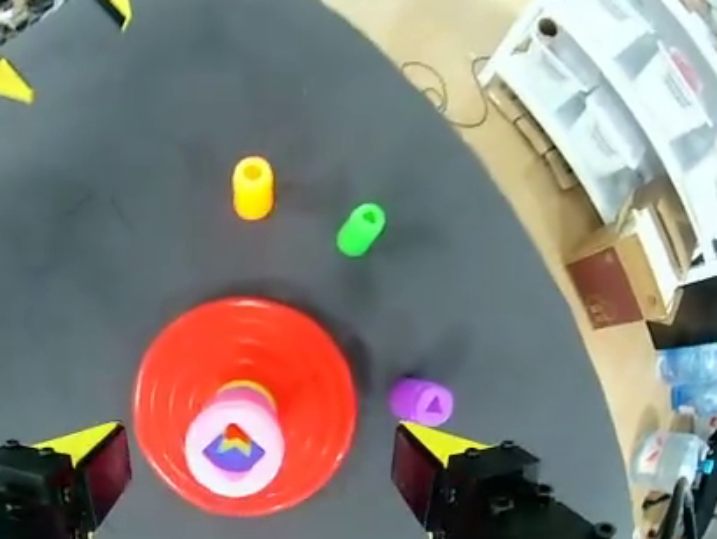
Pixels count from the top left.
Tell me the distance from the camera to the surface at (475, 78). In millimetres, please. A rough figure will do. 1460 millimeters
Find the distance between the surface at (319, 35) and the camera. In millimetres, please. A rough figure will do. 364 millimeters
Depth of the surface at (428, 2) minus depth of the surface at (62, 136) in millimetres? A rough figure will do. 1293 millimeters
Looking at this photo, what's the depth of the surface at (290, 18) in millimetres? A rough figure will do. 363 millimeters
